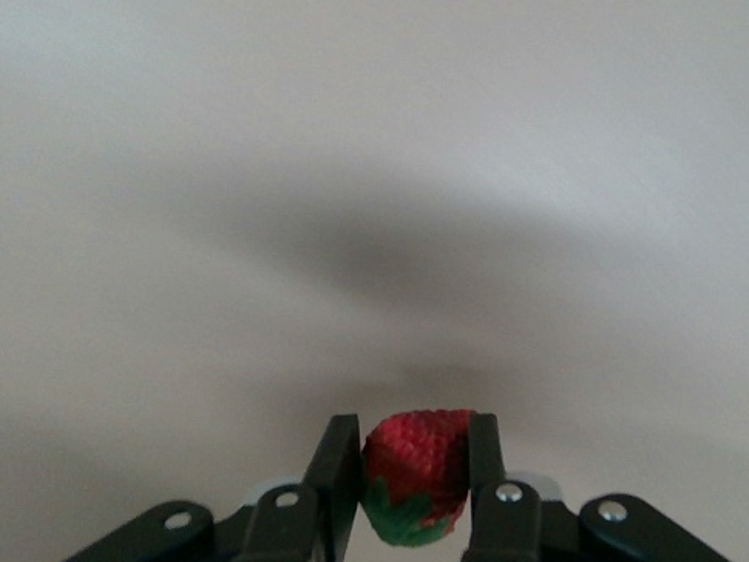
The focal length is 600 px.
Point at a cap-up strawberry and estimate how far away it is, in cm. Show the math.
Pixel: (416, 463)
Edge pixels: (414, 546), (418, 411)
Size in the image = √((418 − 414)² + (546 − 411)²) = 135 px
Actual size ≈ 3.2 cm
Depth = focal length × actual size ÷ size in the image = 600 × 3.2 ÷ 135 = 14.2 cm
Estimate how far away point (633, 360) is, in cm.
22.5
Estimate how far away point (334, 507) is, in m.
0.126
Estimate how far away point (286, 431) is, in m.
0.240
